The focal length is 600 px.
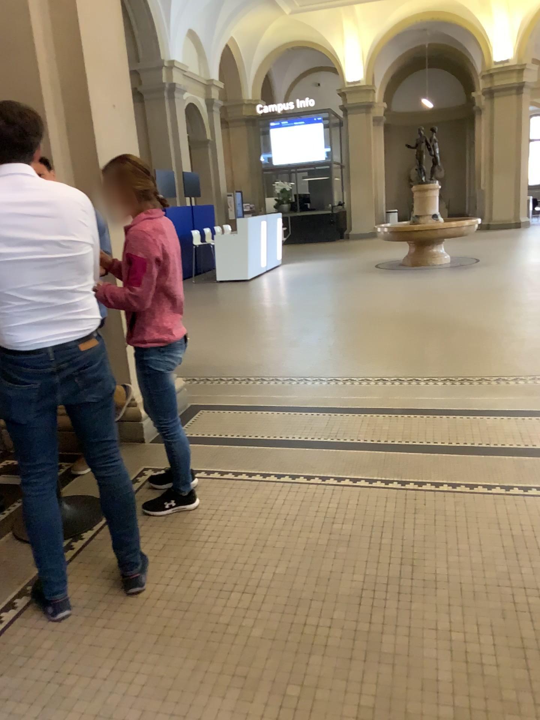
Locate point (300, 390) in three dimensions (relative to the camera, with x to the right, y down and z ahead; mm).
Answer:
(225, 249, 4504)

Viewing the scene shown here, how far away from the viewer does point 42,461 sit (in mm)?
2096

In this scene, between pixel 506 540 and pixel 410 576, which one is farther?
pixel 506 540

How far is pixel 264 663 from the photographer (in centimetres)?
190

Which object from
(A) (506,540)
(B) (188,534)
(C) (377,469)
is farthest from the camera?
(C) (377,469)

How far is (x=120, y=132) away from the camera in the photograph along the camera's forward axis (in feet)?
11.6

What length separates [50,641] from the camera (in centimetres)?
207

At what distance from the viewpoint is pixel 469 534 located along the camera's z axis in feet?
8.26

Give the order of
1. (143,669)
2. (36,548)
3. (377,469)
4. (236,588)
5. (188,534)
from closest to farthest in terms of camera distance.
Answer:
(143,669) → (36,548) → (236,588) → (188,534) → (377,469)

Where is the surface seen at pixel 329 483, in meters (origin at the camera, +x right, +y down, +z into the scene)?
(0.30, 0.65, 3.08)

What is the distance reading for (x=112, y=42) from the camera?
11.4 ft

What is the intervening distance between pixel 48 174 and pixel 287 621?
174 centimetres

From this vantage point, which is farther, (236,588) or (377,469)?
(377,469)

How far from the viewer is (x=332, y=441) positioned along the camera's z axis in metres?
3.60

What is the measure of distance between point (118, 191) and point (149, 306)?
1.60 ft

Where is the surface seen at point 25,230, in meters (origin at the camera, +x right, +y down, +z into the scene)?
(-0.78, -0.41, 1.90)

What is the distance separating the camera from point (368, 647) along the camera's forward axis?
194 cm

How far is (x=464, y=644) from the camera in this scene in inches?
75.5

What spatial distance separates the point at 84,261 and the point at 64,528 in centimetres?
138

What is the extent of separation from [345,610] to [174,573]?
0.71 meters

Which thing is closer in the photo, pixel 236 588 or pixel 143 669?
pixel 143 669

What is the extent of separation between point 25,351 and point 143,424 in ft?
5.46

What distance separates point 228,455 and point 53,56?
2.43m
